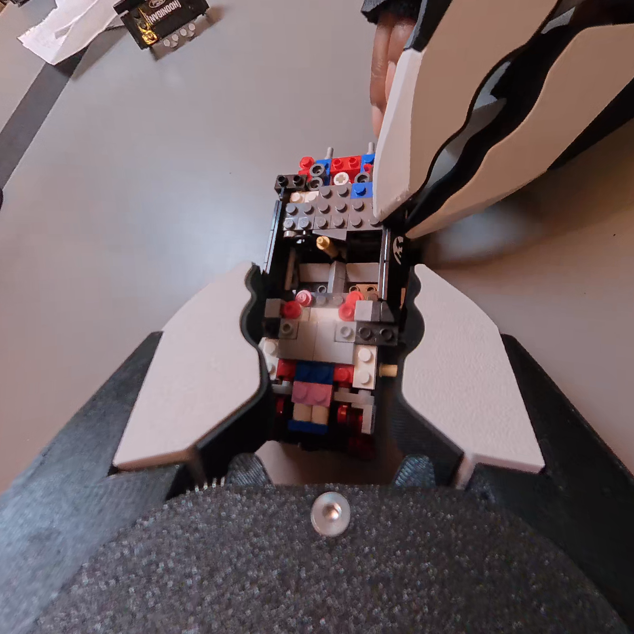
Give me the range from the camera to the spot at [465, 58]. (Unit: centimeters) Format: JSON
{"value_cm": 8.7}
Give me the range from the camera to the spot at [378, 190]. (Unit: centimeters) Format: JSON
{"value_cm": 11.8}
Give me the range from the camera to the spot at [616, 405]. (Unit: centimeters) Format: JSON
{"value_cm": 11.5}
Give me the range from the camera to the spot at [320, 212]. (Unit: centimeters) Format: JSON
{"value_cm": 14.1}
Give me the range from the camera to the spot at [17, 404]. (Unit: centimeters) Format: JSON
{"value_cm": 19.9}
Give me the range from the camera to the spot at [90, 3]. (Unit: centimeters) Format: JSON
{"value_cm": 29.2}
